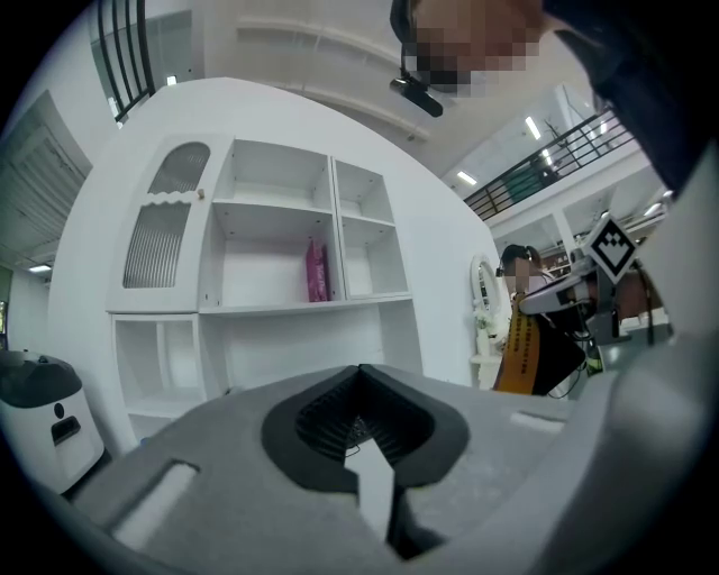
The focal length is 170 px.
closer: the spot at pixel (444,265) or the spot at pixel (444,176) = the spot at pixel (444,265)
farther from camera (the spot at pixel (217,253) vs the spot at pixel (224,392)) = the spot at pixel (217,253)
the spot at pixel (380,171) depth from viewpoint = 1.112 m
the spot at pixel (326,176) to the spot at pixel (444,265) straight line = 0.986 m
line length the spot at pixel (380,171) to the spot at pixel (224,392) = 1.501 m
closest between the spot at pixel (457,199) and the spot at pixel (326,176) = the spot at pixel (326,176)
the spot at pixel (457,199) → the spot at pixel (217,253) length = 2.159 m
